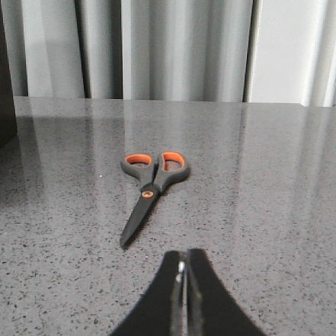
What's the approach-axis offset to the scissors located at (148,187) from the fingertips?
248 millimeters
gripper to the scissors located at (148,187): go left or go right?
Left
